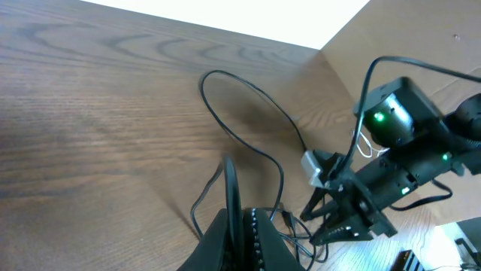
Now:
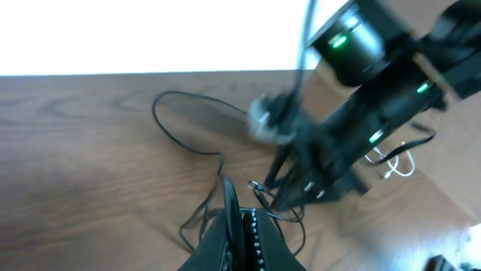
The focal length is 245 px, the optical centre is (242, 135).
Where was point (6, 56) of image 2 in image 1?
out of view
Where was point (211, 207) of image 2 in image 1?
[210, 178]
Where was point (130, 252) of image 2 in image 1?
[120, 217]
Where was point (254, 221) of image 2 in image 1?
on the gripper
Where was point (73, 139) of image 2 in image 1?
[60, 77]
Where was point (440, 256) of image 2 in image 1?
[410, 251]
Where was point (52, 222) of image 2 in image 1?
[31, 171]
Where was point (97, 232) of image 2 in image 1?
[84, 189]
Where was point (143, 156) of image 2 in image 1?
[140, 110]
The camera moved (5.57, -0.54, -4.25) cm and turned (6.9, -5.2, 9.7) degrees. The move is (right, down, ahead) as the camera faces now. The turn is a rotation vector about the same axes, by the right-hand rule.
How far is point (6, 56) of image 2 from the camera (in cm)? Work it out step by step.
Match in image 1: out of view, so can't triangulate
Depth ~ 43.2 cm
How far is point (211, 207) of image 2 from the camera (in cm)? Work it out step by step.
Match in image 1: (210, 178)
Lens distortion: small
Without the rotation = (210, 178) rotated by (-6.9, 5.2, -9.7) degrees = (242, 212)
Parallax in x = 242 - 211 = 31 px
Pixels from centre = 242 - 242 = 0 px
Depth = (focal length * move right - pixels from centre * move ahead) / parallax = (245 * 5.57 - 0 * (-4.25)) / 31 = (1364.65 - 0) / 31 = 1364.65 / 31 = 44.0 cm
